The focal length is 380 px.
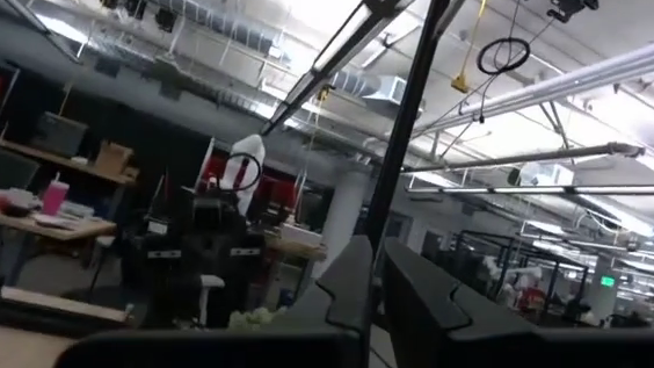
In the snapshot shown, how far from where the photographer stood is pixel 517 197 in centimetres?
465.5

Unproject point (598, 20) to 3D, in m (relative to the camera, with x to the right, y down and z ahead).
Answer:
(1.714, -1.031, 2.299)

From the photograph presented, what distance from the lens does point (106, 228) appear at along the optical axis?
7.400 ft

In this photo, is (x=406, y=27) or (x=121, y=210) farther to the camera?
(x=121, y=210)

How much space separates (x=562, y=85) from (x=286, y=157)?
121.84 inches

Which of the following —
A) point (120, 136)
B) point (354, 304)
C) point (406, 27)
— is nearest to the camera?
point (354, 304)

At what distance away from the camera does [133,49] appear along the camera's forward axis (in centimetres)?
425.0

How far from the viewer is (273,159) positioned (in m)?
4.690

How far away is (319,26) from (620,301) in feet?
14.507

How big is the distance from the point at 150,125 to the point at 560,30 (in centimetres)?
390.0

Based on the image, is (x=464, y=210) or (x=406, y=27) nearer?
(x=406, y=27)

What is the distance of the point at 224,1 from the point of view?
3272mm

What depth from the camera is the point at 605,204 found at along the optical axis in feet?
14.141

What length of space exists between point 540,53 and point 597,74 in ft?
2.071

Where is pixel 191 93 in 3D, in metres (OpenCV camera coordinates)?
(-1.564, -1.048, 4.432)

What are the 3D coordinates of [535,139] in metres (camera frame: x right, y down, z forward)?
(2.211, -0.468, 3.893)

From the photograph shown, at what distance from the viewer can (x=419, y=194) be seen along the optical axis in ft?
15.513

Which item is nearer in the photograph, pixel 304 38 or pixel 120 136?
pixel 304 38

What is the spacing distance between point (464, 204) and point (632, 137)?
1919mm

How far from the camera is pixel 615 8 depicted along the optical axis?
218.3 centimetres

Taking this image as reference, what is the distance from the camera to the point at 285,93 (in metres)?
4.374

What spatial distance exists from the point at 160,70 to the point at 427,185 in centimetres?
344.0

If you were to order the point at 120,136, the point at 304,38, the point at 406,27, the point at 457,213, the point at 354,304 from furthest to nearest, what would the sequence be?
the point at 457,213, the point at 120,136, the point at 304,38, the point at 406,27, the point at 354,304
